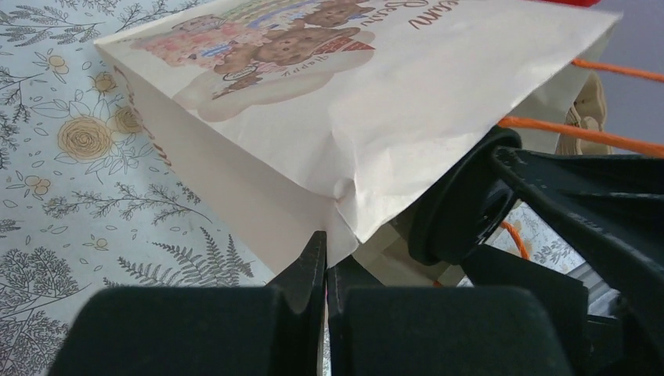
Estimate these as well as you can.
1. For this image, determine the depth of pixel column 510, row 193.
About 7.1in.
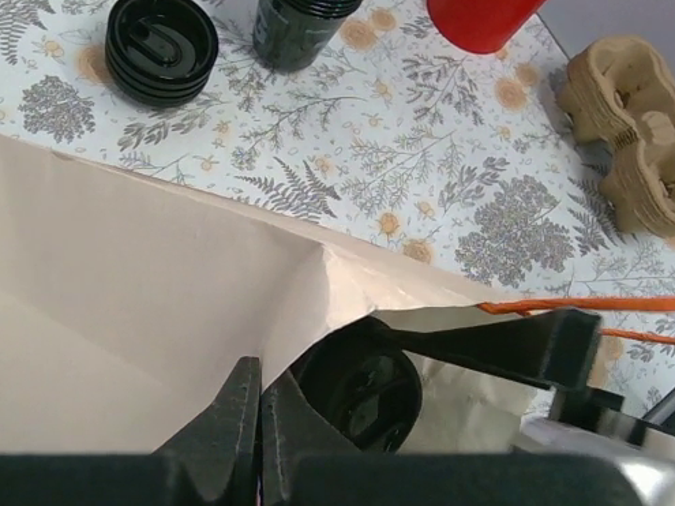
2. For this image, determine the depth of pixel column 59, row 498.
About 1.2in.
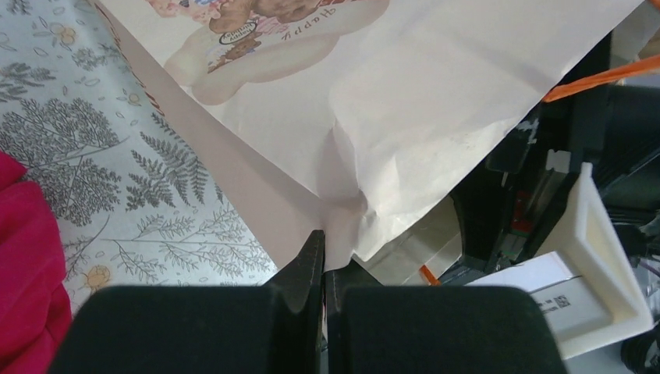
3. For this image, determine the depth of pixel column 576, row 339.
About 3.5in.
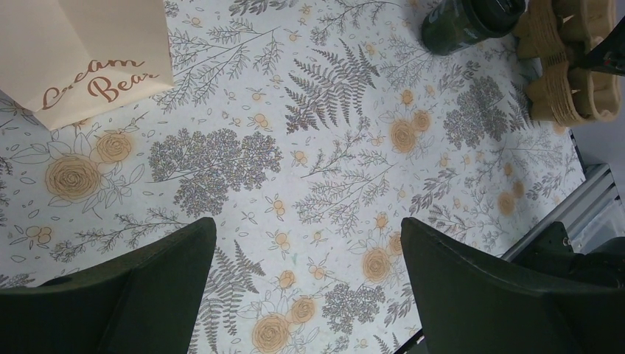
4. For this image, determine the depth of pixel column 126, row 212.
About 11.4in.
